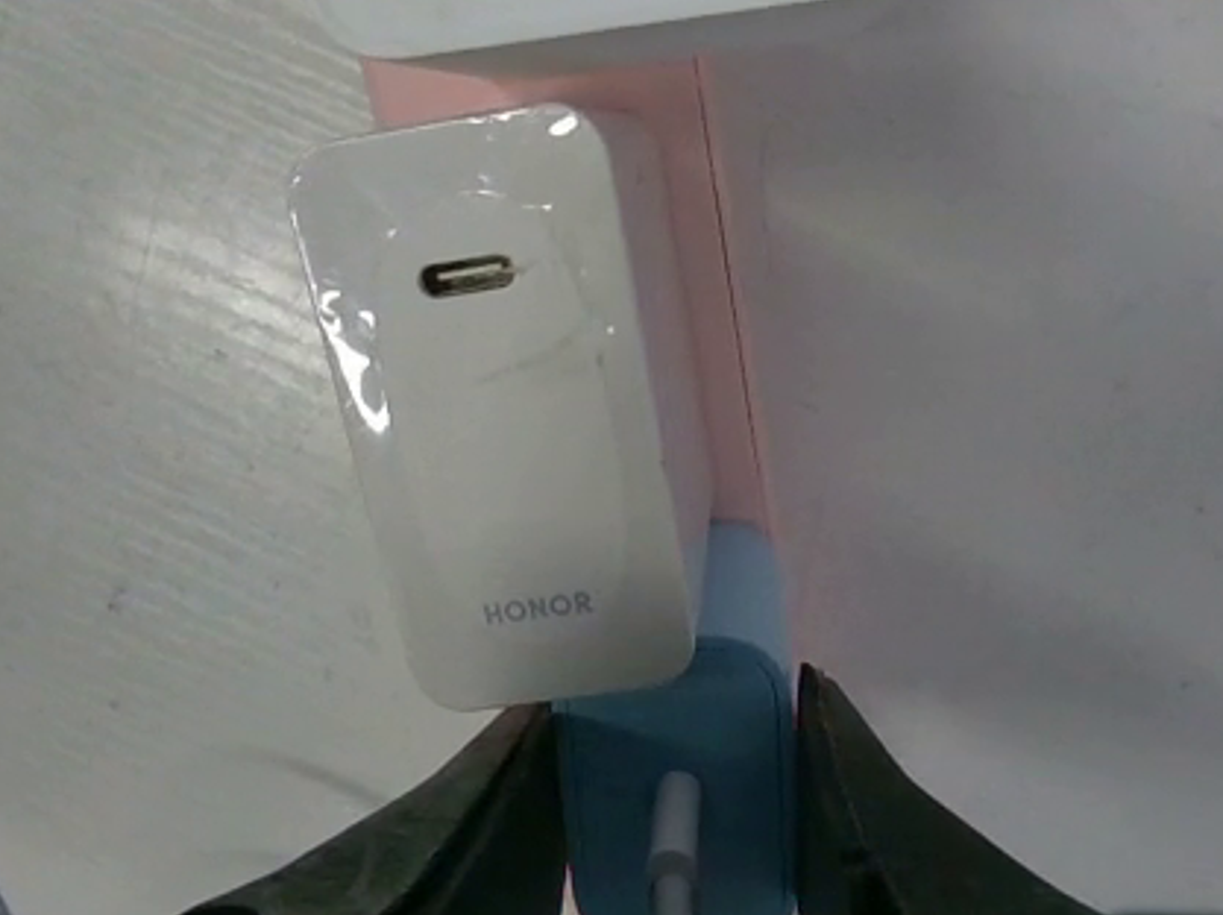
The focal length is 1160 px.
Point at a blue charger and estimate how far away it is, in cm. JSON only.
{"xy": [720, 725], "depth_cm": 12.7}
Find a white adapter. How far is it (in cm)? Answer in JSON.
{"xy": [494, 265], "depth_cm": 10.0}
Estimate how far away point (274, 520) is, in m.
0.198
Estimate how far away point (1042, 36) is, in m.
0.167
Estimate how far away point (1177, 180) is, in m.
0.174
